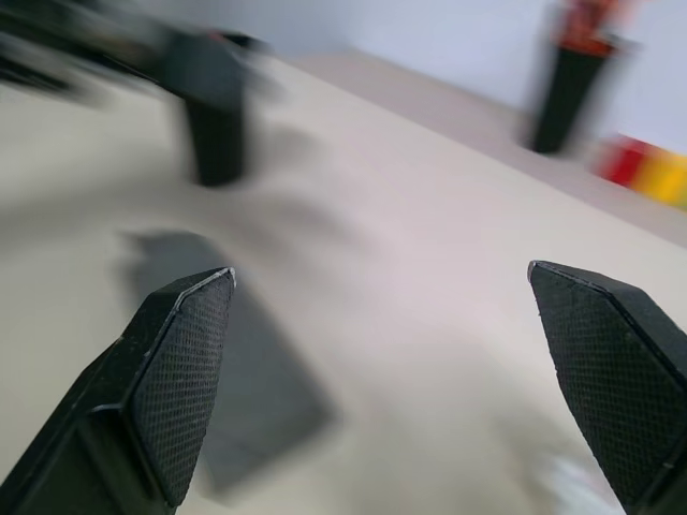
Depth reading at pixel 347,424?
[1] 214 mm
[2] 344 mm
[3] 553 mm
[1] 214 mm
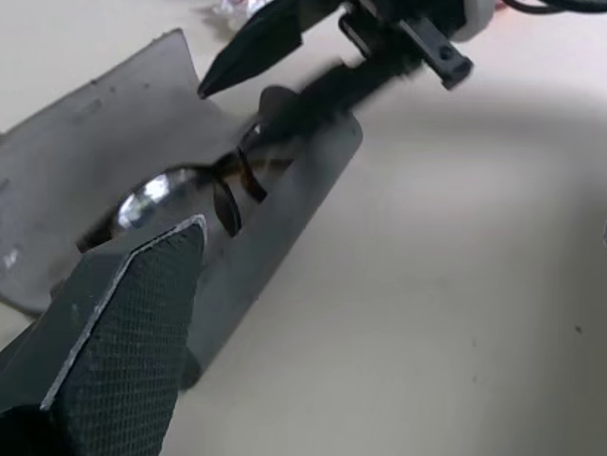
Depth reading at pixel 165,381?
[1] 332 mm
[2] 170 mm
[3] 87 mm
[3] 87 mm
